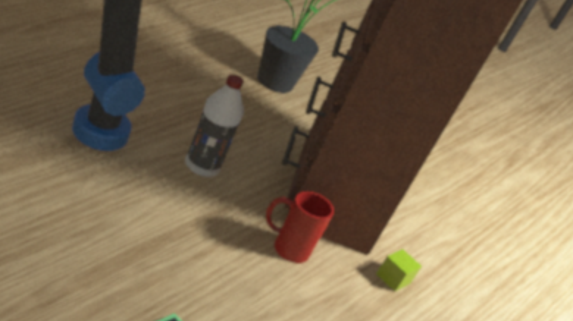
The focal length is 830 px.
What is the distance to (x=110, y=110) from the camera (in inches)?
57.20

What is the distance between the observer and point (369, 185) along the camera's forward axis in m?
1.46

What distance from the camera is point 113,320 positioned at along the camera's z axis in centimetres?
119.9

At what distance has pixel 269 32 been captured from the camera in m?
1.85

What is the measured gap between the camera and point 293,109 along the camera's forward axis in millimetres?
1858

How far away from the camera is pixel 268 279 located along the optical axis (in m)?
1.39

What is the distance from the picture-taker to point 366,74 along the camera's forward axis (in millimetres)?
1352

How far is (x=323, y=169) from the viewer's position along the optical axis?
4.787 feet

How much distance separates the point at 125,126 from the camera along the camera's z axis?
5.007ft
